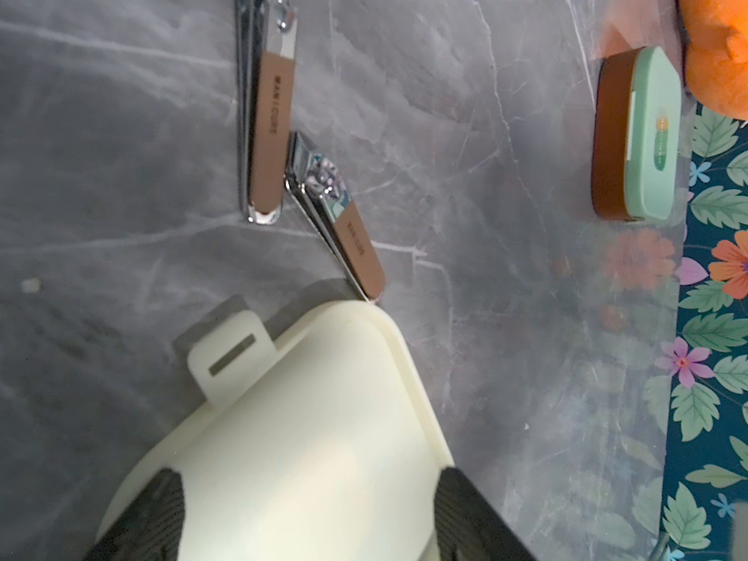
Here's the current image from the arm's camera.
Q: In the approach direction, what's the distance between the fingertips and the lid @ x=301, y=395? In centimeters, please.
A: 3.0
